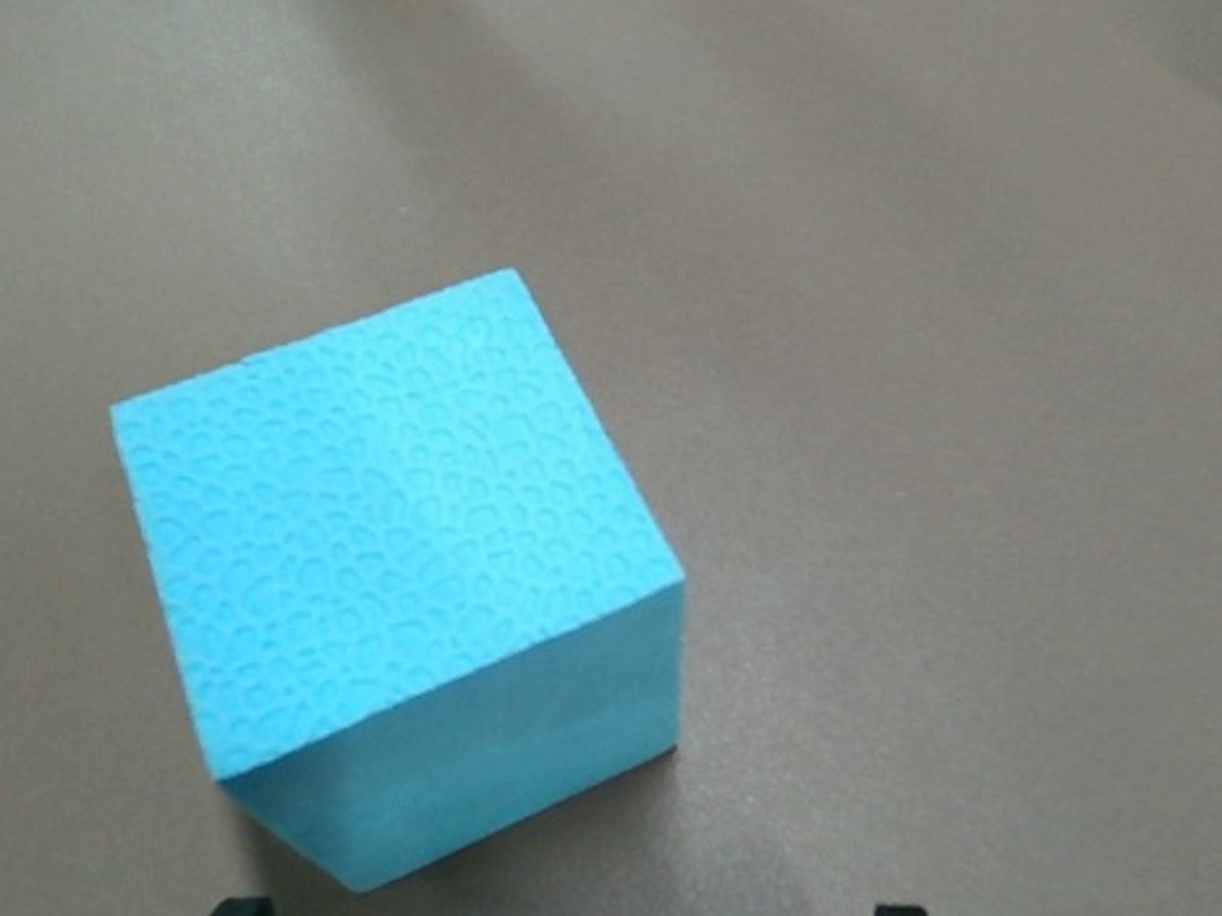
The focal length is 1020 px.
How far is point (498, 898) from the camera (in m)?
0.167
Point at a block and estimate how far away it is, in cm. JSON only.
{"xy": [419, 579], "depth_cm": 12.6}
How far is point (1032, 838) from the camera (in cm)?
17.3
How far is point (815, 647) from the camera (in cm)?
18.9
